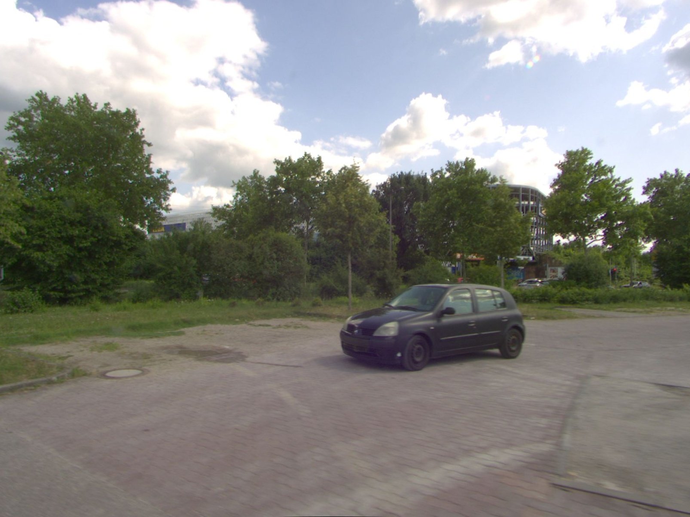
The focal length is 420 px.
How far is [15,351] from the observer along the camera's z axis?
23.2 ft

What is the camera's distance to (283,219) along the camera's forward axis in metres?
31.6

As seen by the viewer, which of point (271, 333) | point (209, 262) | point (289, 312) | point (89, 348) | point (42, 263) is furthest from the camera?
point (209, 262)

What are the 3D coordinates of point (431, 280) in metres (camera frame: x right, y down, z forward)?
(5.20, 1.27, 25.88)

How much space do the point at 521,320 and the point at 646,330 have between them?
9.28 m

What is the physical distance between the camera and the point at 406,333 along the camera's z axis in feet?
22.3

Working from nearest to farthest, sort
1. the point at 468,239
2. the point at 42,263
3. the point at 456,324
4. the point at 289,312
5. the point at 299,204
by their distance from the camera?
the point at 456,324
the point at 289,312
the point at 42,263
the point at 299,204
the point at 468,239

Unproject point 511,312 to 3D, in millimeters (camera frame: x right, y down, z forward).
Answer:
(3189, 998, 8201)

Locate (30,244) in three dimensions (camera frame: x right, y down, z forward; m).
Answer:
(-13.05, -0.54, 17.16)

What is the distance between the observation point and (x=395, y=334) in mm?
6758

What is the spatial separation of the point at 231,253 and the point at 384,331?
54.5 feet

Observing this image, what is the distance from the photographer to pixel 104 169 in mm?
27925

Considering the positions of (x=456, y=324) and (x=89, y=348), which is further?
(x=89, y=348)

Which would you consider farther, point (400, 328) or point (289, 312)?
point (289, 312)

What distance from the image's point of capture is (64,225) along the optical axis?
18.1m

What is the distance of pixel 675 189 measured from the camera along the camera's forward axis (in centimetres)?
4817

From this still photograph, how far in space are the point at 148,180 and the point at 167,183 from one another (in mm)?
1920

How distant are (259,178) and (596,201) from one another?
3237cm

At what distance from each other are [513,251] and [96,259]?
19.2m

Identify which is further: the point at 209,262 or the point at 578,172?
the point at 578,172

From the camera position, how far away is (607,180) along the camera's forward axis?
149 ft

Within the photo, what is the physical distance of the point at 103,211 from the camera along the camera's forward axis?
763 inches

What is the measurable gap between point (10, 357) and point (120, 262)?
16420 mm
